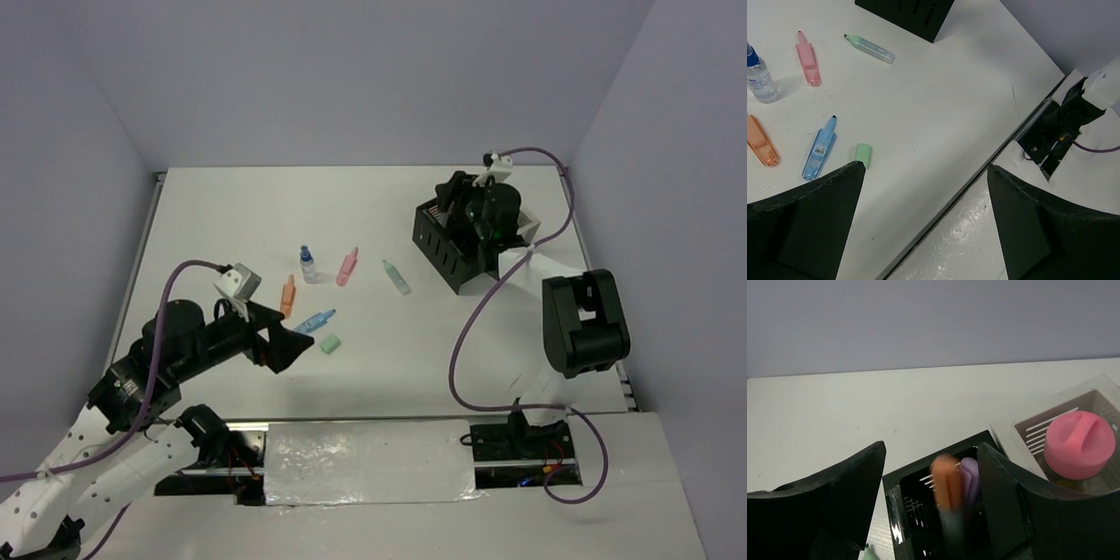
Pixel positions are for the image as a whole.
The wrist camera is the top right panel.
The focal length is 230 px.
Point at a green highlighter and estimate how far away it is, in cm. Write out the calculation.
Location: (869, 49)
Endpoints: (843, 35), (893, 60)
Size in the image = sqrt((893 - 843)^2 + (60 - 35)^2) = 56 px
True size ≈ 10.7 cm
Distance from the camera = focal length * true size / size in the image = 230 * 10.7 / 56 = 43.9 cm
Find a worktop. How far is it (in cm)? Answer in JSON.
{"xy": [939, 105], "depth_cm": 48.1}
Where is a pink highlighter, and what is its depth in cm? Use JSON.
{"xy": [807, 58], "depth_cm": 39.7}
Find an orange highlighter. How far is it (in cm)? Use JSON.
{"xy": [761, 148], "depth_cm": 32.6}
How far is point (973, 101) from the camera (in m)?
0.52
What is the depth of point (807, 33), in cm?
42.4
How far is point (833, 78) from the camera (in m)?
0.41
